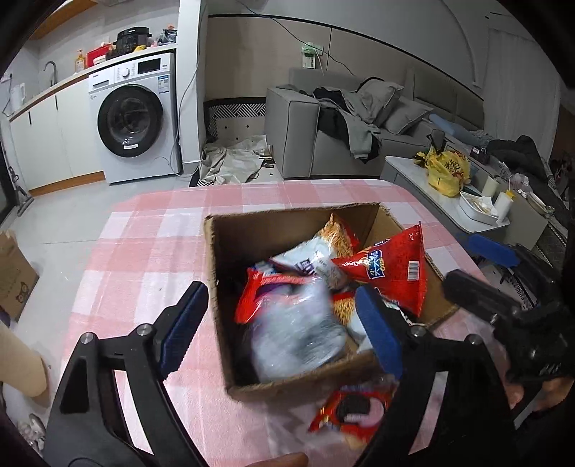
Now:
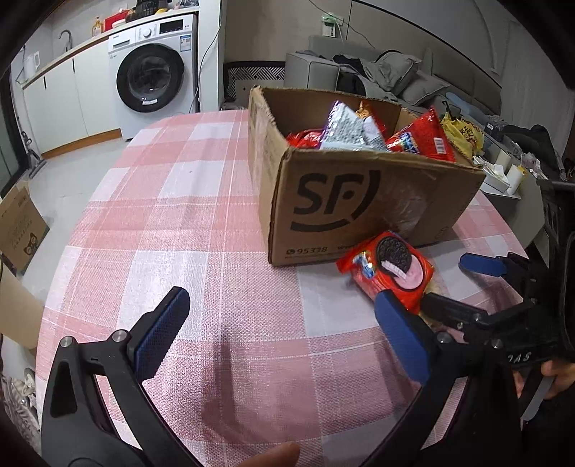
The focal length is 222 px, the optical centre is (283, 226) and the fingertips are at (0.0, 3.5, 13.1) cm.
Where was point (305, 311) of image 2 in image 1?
[272, 444]
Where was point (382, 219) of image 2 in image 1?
[343, 372]
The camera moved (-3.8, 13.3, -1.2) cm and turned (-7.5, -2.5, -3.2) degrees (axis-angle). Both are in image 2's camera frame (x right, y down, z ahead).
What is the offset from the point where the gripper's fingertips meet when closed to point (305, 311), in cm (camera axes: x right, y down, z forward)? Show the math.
In image 1: (272, 444)
Lens distortion: too large to triangulate
Estimated depth ≈ 19.4 cm
Right of the camera ≈ 2.1 cm
Down from the camera ≈ 7.9 cm
Offset = (right, down, depth) - fingertips = (2.1, 7.9, 19.4) - (0.0, 3.5, 13.1) = (2.1, 4.4, 6.3) cm
Would closing now pinch that exact spot? no
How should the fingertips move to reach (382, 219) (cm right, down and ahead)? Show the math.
In image 1: (343, 372)
Lens distortion: too large to triangulate
Estimated depth ≈ 19.3 cm
Right of the camera ≈ 9.3 cm
Down from the camera ≈ -0.6 cm
Offset = (right, down, depth) - fingertips = (9.3, -0.6, 19.3) - (0.0, 3.5, 13.1) = (9.3, -4.1, 6.2) cm
Would closing now pinch that exact spot? no
